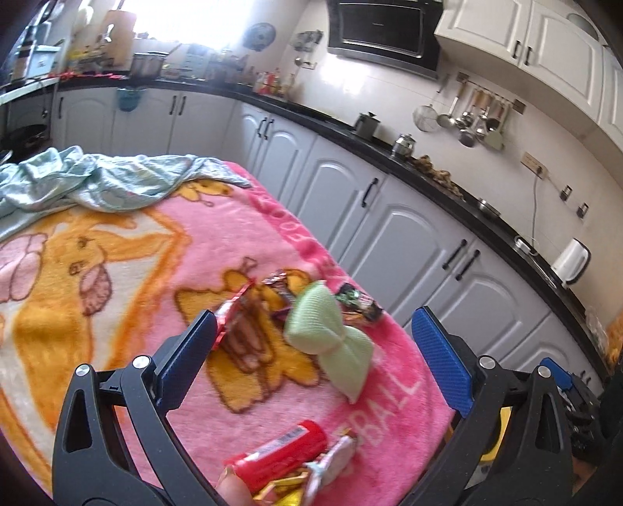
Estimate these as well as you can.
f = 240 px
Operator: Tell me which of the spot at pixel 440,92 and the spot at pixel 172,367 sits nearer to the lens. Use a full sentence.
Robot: Between the spot at pixel 440,92 and the spot at pixel 172,367, the one that comes first in depth is the spot at pixel 172,367.
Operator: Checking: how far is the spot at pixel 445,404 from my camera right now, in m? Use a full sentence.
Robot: From where the picture was taken, the spot at pixel 445,404 is about 0.257 m away.
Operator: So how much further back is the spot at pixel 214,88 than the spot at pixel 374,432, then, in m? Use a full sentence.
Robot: Compared with the spot at pixel 374,432, the spot at pixel 214,88 is farther from the lens by 1.040 m.
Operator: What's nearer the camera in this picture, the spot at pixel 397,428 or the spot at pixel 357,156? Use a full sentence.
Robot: Measured from the camera, the closer of the spot at pixel 397,428 and the spot at pixel 357,156 is the spot at pixel 397,428.
